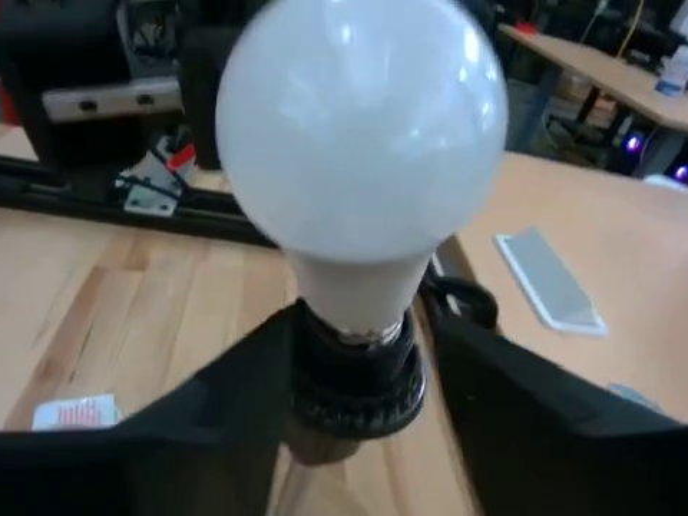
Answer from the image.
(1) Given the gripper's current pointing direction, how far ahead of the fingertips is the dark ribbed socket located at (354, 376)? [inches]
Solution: Around 0.2 in
